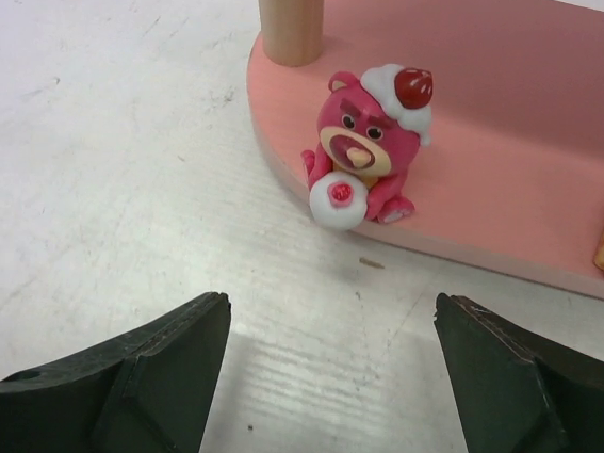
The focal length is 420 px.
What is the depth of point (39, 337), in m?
0.172
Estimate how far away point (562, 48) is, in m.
0.230
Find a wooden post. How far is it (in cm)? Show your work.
Pixel: (291, 3)
Endpoints: (261, 23), (322, 23)
Size in pixels = 322 - 261 = 61 px
Real size ≈ 2.8 cm
Depth = focal length × real size / size in pixels = 420 × 2.8 / 61 = 19.3 cm
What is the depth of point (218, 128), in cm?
22.5
